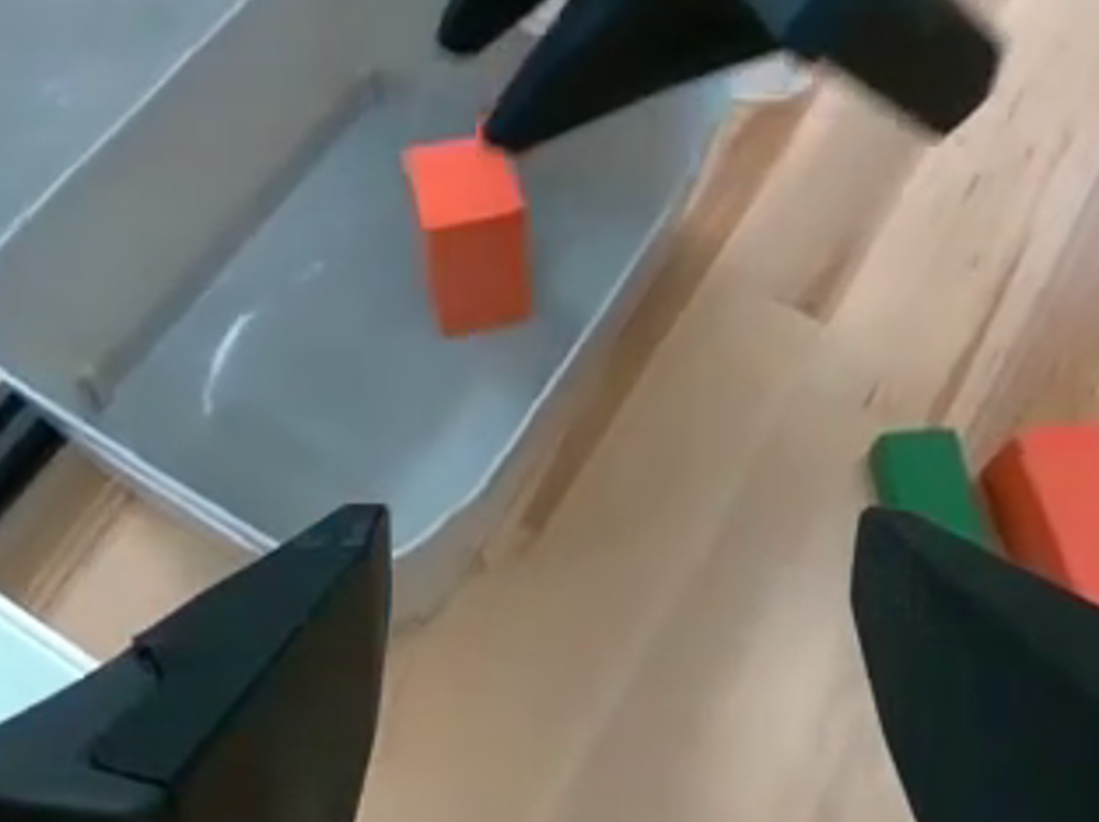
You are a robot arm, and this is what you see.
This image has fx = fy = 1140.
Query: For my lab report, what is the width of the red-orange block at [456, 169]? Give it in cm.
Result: 2.9 cm
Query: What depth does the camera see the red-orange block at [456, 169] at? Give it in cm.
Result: It's 32.3 cm away.
